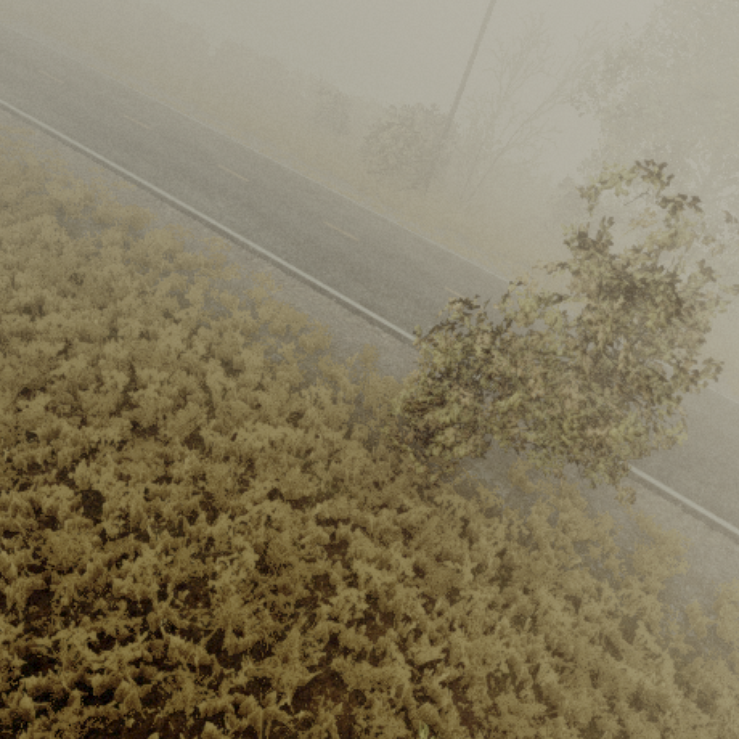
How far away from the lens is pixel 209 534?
786 centimetres

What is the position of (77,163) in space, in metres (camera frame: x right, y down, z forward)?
(-9.13, -6.51, 16.82)

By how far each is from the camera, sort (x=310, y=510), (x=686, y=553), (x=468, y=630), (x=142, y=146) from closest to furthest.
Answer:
(x=468, y=630) → (x=310, y=510) → (x=686, y=553) → (x=142, y=146)

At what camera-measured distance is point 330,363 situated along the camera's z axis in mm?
11954

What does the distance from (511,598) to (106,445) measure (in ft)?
22.9

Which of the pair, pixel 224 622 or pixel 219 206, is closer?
pixel 224 622

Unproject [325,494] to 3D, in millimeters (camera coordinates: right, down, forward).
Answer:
(-750, 2186, 9126)

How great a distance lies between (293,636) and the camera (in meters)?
6.43

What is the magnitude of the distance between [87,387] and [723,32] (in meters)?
23.7

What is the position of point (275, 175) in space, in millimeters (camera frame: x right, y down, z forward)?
(-3670, -7698, 20670)

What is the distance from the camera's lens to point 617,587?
900 centimetres

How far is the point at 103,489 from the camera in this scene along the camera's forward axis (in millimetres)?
7845

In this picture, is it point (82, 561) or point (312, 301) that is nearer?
point (82, 561)

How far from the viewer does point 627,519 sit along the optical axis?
34.2 feet

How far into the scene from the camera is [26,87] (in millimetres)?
20392

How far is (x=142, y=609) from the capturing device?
6.74 metres

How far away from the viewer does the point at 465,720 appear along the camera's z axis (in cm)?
672

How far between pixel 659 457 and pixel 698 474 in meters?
0.99

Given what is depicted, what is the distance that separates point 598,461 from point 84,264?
40.1 ft

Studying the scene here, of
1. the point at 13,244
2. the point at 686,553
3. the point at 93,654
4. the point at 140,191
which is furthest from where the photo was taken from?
the point at 140,191

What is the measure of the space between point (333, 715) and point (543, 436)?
4.92 m

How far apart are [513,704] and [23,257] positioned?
41.0ft

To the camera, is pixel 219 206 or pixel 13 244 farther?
pixel 219 206
